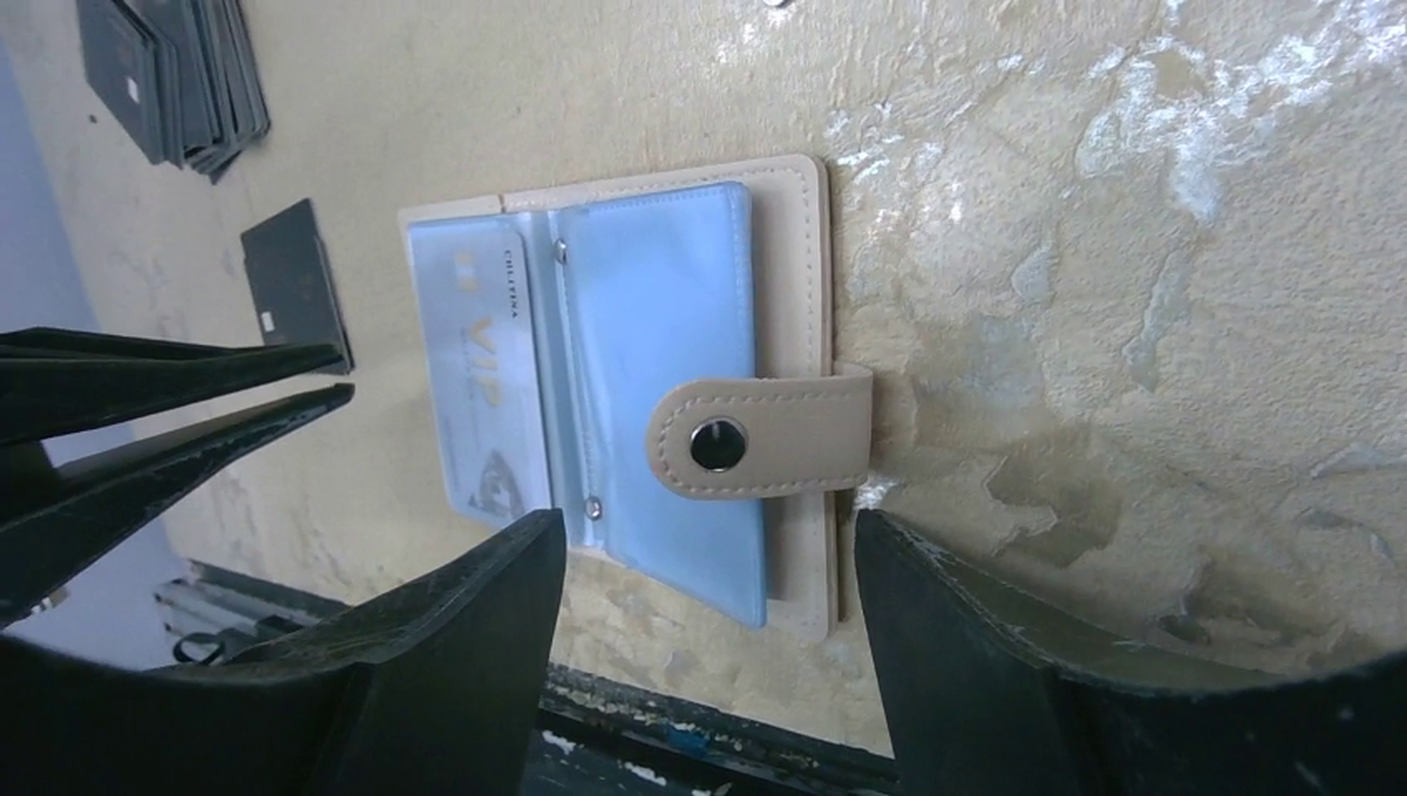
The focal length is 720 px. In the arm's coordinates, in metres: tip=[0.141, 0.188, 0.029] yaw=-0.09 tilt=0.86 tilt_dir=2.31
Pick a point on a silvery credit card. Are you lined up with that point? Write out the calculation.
Silvery credit card: pixel (467, 249)
Going straight down, the gripper lands at: (746, 516)
Gap right in the image ≈ -0.097 m
Gap up in the image ≈ 0.052 m
Image right, in the arm's axes = (cos(yaw), sin(yaw)) = (cos(-0.09), sin(-0.09)) = (0.996, -0.090)
Image up, in the arm's axes = (-sin(yaw), cos(yaw)) = (0.090, 0.996)
Move = gap right * image right + gap up * image up = -0.097 * (0.996, -0.090) + 0.052 * (0.090, 0.996) = (-0.092, 0.061) m
New position = tip + move = (0.141, 0.188) + (-0.092, 0.061) = (0.049, 0.249) m
Distance to move = sqrt((-0.092)^2 + 0.061^2) = 0.110 m
Lined up (within 0.02 m)? 0.110 >= 0.02, so no
